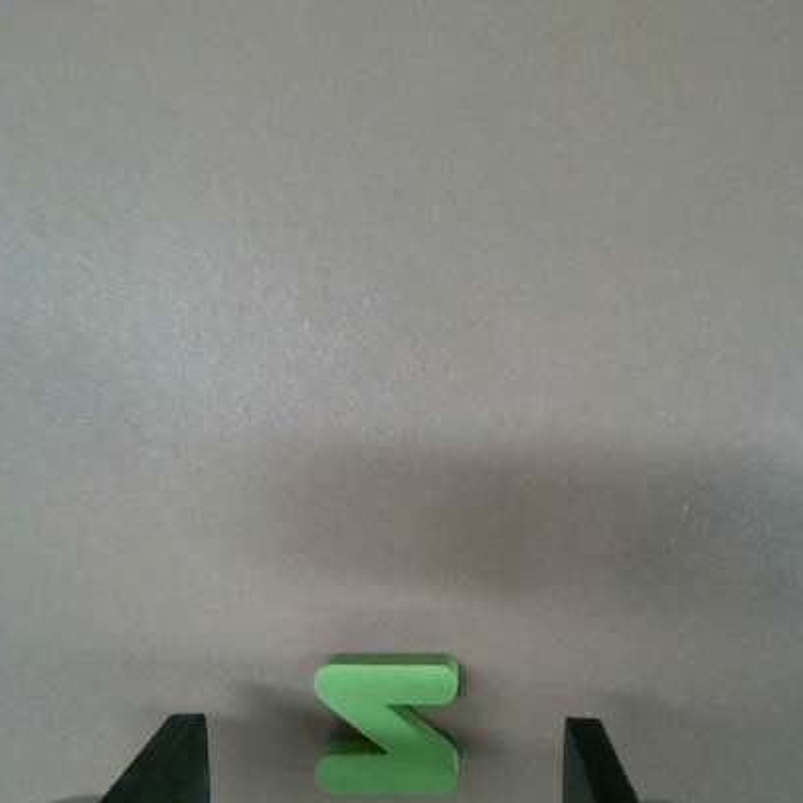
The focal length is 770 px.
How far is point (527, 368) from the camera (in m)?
0.172
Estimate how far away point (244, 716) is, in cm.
17.8
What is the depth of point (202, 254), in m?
0.171
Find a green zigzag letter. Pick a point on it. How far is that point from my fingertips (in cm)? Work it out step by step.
Where the fingertips would meet: at (383, 773), depth ≈ 16.4 cm
Green zigzag letter: at (400, 756), depth ≈ 17.2 cm
Ahead = object depth − fingertip depth = 17.2 − 16.4 = 0.8 cm
Right of the fingertips ≈ 0.3 cm
Down from the fingertips ≈ -0.1 cm
Distance = √(ahead² + right² + down²) = √(0.8² + 0.3² + (-0.1)²) = 0.9 cm
